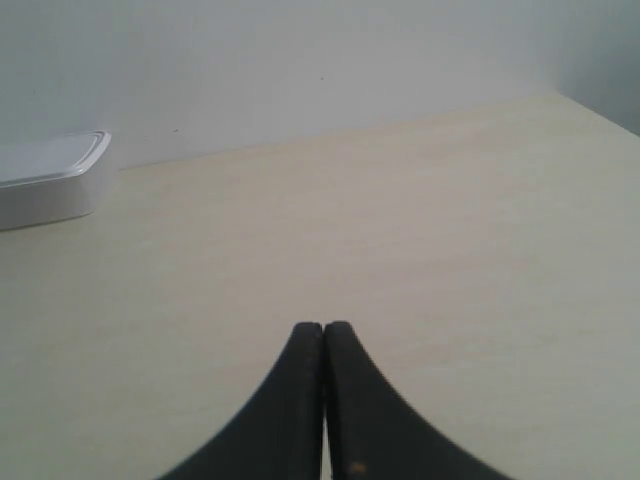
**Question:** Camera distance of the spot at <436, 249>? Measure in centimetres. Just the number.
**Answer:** 46.3

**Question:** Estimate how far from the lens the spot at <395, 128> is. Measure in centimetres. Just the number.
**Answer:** 71.3

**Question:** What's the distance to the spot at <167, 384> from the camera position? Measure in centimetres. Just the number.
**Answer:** 36.9

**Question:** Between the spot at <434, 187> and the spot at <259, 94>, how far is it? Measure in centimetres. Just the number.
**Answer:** 28.8

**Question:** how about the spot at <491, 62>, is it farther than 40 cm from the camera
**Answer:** yes

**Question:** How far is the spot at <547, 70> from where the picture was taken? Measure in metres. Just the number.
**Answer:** 0.723

